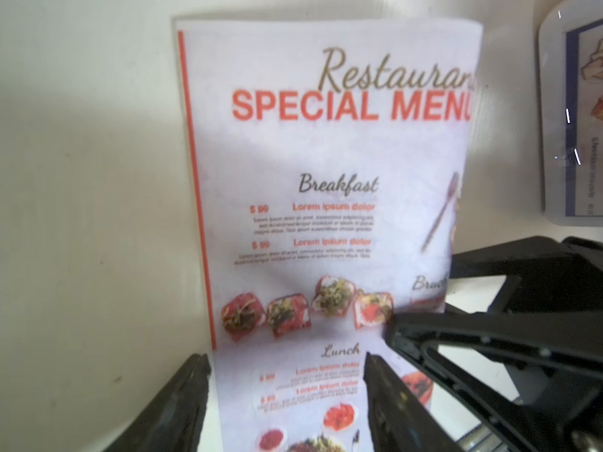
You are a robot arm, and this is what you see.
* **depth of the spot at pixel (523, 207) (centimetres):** 22.3
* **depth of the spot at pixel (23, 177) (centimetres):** 6.0
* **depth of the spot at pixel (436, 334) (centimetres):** 12.3
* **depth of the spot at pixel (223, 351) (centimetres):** 10.2
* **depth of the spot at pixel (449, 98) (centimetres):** 9.5
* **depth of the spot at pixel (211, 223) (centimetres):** 8.8
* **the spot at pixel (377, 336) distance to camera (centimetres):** 13.3
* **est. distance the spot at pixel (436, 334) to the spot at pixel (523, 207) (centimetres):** 16.9
